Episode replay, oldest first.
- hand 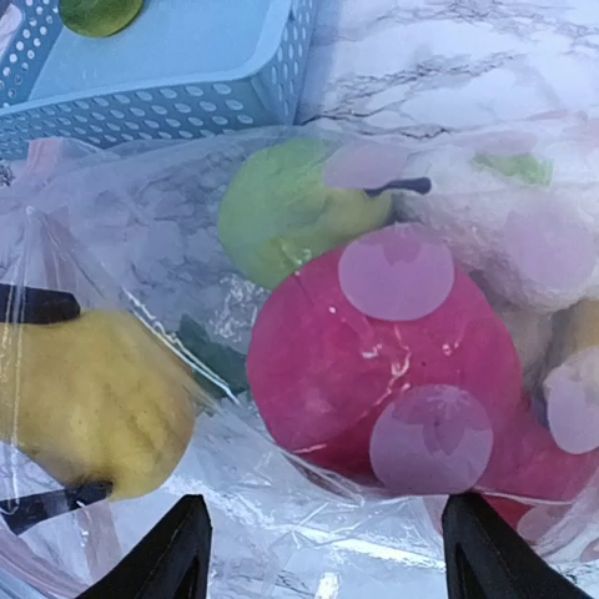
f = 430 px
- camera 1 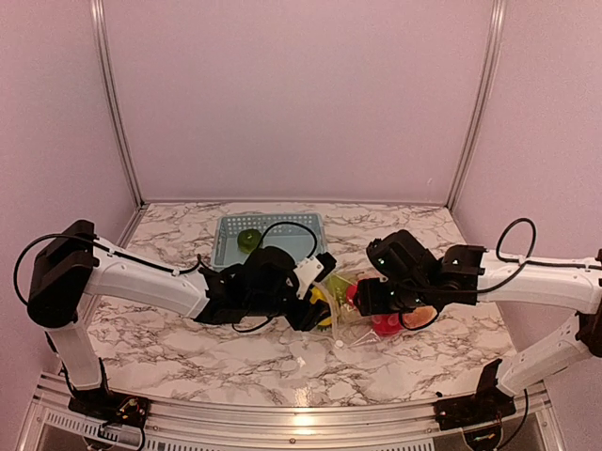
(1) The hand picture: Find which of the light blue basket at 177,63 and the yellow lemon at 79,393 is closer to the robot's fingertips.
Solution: yellow lemon
